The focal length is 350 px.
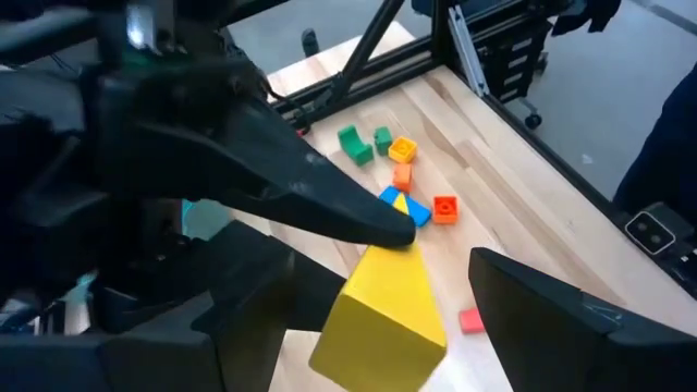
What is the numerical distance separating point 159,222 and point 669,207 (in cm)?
50.0

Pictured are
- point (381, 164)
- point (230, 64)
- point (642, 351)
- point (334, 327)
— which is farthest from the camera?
point (381, 164)

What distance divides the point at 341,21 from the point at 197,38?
2465 millimetres

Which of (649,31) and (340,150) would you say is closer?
(340,150)

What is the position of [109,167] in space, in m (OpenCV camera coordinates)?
(-0.061, -0.008, 0.088)

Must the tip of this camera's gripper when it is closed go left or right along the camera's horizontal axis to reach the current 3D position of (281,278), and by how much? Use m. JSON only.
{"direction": "left", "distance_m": 0.028}

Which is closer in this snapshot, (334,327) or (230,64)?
(334,327)

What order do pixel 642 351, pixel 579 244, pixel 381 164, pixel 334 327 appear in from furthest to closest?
pixel 381 164, pixel 579 244, pixel 334 327, pixel 642 351

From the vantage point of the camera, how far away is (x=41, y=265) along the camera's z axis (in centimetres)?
9.5

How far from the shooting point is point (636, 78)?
62.05 inches

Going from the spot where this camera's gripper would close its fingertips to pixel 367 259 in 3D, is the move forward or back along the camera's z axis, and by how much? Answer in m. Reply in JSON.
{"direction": "back", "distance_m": 0.017}

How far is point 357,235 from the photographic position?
98 mm

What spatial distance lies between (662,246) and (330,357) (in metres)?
0.472

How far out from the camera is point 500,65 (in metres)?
0.717

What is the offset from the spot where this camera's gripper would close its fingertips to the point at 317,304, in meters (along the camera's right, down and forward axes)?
(-0.021, 0.015, 0.004)

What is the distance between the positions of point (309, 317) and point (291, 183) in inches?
1.82

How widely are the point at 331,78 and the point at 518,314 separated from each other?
637mm

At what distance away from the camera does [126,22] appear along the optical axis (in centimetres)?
9.1

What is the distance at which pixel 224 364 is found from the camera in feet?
0.206

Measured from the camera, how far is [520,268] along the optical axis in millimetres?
88

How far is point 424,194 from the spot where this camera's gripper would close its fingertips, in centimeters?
42.0

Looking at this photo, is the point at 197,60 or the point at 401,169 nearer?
the point at 197,60

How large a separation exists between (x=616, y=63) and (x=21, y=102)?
84.10 inches

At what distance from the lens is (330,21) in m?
2.317

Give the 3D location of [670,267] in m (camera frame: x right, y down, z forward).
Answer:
(0.368, 0.078, 0.403)

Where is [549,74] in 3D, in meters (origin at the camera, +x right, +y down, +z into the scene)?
(0.946, -0.598, 1.674)

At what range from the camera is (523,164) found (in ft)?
1.698
